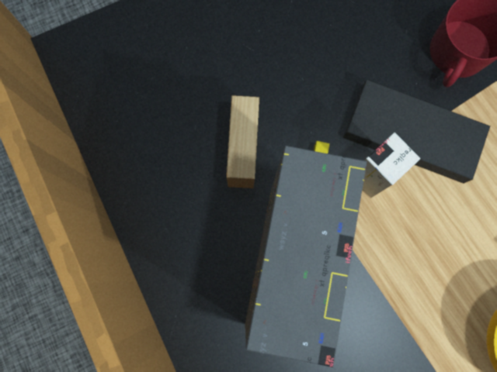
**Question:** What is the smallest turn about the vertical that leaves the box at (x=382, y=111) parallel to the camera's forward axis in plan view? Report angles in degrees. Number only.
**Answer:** 72

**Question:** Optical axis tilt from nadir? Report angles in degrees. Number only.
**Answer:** 10

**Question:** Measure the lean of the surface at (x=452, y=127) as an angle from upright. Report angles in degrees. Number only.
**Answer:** 90

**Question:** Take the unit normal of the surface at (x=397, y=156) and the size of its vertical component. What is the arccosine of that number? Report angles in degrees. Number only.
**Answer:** 0

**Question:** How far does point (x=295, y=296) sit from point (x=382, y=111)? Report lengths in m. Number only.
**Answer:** 0.33

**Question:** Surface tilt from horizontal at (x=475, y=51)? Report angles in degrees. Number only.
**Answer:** 0

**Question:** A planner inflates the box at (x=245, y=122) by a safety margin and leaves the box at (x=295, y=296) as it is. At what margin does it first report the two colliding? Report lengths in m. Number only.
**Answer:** 0.02

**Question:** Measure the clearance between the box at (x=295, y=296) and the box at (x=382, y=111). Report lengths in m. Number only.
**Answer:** 0.09

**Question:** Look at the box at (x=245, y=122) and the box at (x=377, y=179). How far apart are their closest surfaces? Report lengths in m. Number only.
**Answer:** 0.12

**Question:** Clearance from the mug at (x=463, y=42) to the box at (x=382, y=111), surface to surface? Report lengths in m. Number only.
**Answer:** 0.03

